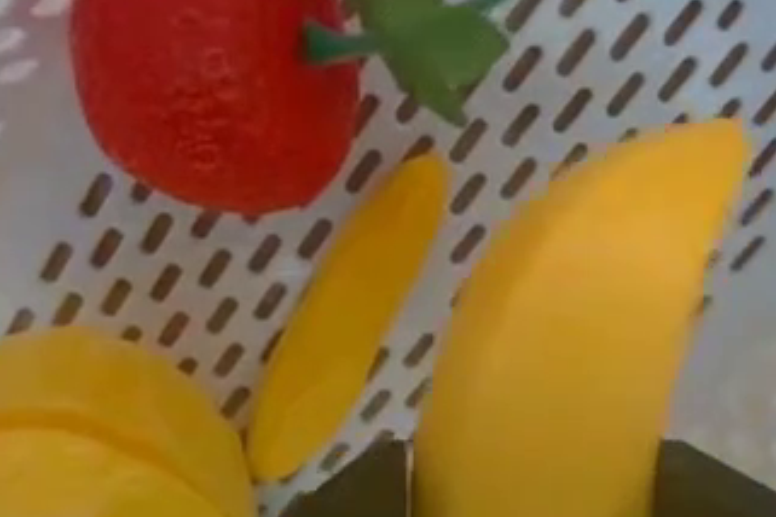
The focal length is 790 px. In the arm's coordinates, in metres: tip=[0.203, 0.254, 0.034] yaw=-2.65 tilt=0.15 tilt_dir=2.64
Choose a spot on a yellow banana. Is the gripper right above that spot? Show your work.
Yellow banana: pixel (559, 423)
Spot straight below the gripper: (541, 461)
Gap right in the image ≈ 0.000 m
Gap up in the image ≈ 0.013 m
Image right, in the arm's axes = (cos(yaw), sin(yaw)) = (cos(-2.65), sin(-2.65)) = (-0.882, -0.472)
Image up, in the arm's axes = (-sin(yaw), cos(yaw)) = (0.472, -0.882)
Move = gap right × image right + gap up × image up = 0.000 × (-0.882, -0.472) + 0.013 × (0.472, -0.882) = (0.006, -0.011) m
Goal = tip + move = (0.203, 0.254) + (0.006, -0.011) = (0.209, 0.243) m
Length of the move = √(0.006² + (-0.011)²) = 0.013 m
Lined up (within 0.02 m)? 0.013 < 0.02, so yes
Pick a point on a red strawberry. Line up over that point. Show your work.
Red strawberry: pixel (221, 49)
Spot straight below the gripper: (541, 461)
Gap right in the image ≈ -0.040 m
Gap up in the image ≈ 0.053 m
Image right, in the arm's axes = (cos(yaw), sin(yaw)) = (cos(-2.65), sin(-2.65)) = (-0.882, -0.472)
Image up, in the arm's axes = (-sin(yaw), cos(yaw)) = (0.472, -0.882)
Move = gap right × image right + gap up × image up = -0.040 × (-0.882, -0.472) + 0.053 × (0.472, -0.882) = (0.060, -0.028) m
Goal = tip + move = (0.203, 0.254) + (0.060, -0.028) = (0.263, 0.226) m
Length of the move = √(0.060² + (-0.028)²) = 0.066 m
Lined up before moving (within 0.02 m)? 0.066 ≥ 0.02, so no
